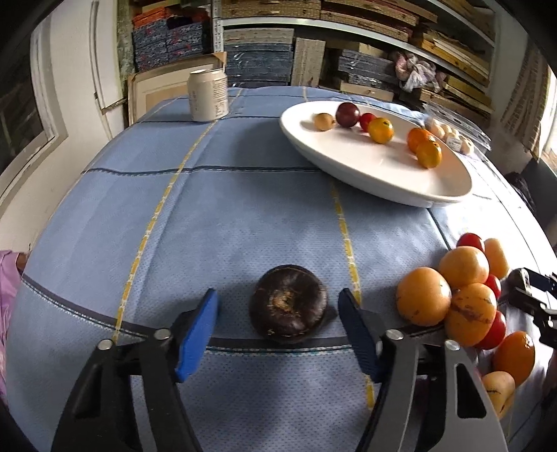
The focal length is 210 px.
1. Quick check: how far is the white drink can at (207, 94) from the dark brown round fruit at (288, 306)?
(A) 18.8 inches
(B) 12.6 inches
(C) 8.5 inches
B
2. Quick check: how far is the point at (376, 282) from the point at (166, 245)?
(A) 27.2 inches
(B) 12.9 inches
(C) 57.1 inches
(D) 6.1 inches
D
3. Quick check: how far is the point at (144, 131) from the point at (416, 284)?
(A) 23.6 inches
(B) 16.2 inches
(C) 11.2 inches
B
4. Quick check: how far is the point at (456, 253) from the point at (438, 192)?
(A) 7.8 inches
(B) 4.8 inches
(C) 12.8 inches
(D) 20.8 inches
B
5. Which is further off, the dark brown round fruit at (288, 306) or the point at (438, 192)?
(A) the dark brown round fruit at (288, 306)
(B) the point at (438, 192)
B
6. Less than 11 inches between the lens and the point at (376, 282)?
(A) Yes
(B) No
A
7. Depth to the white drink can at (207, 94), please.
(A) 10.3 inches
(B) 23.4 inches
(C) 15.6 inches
A
